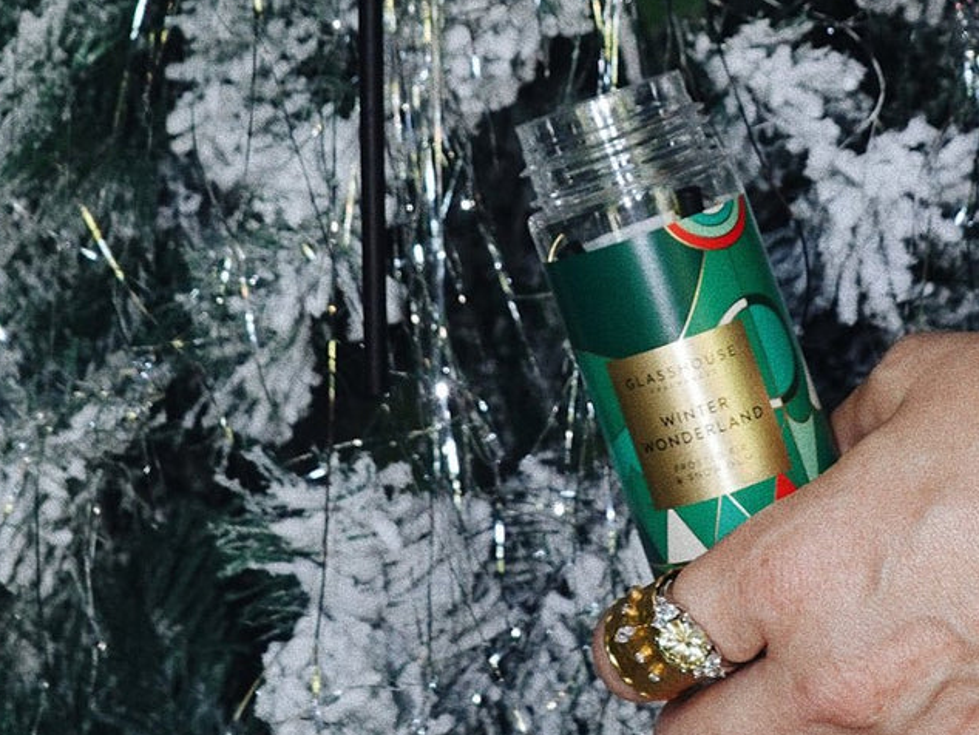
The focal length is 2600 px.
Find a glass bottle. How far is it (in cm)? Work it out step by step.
Location: (670, 314)
Edges: (604, 96), (737, 522)
Apparent size = √((737 - 604)² + (522 - 96)²) = 446 px
Physical size ≈ 9.0 cm
Distance = focal length × physical size / apparent size = 2600 × 9.0 / 446 = 52.5 cm
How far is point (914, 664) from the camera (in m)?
0.514
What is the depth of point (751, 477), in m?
0.525
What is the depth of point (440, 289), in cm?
60.5
